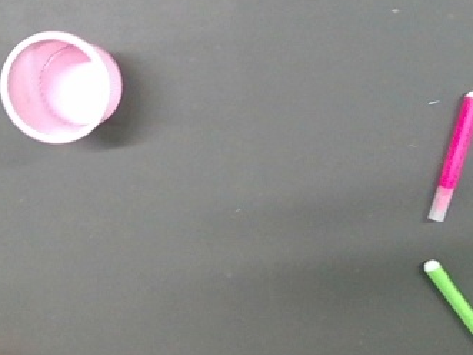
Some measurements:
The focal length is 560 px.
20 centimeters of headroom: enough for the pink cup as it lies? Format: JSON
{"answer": true}
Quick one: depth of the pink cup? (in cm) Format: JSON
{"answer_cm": 54.7}
